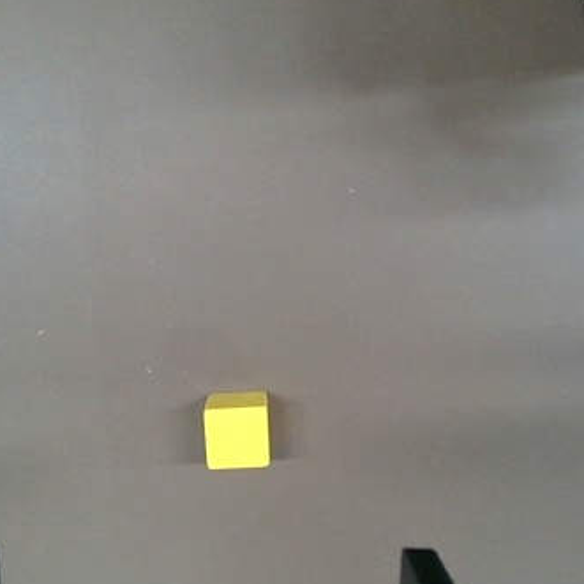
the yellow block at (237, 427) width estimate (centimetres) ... 5
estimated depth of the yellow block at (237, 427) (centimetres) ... 53
